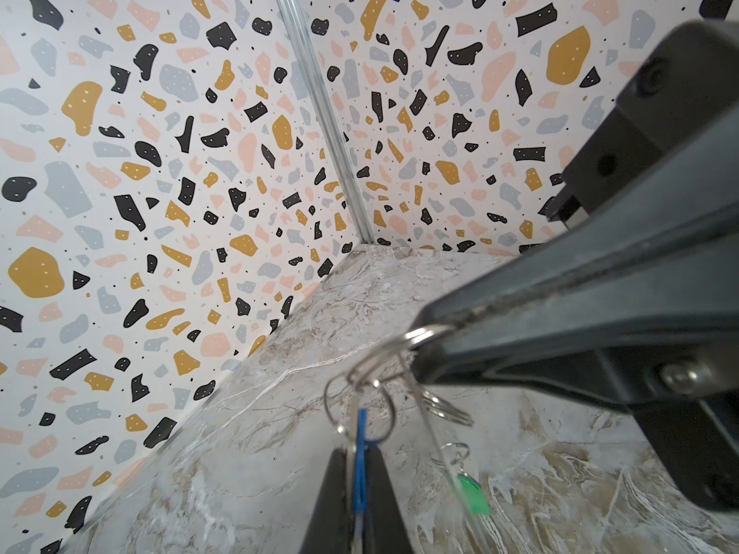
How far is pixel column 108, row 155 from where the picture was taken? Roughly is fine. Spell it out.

Forty-seven centimetres

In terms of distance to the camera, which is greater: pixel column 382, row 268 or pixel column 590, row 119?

Pixel column 382, row 268

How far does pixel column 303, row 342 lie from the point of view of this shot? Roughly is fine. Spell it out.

Sixty-four centimetres

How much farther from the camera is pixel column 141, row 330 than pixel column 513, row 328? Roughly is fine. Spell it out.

Forty-seven centimetres

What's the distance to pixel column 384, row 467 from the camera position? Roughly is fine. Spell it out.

Nine centimetres

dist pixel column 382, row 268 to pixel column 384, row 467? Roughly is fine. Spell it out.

Sixty-eight centimetres

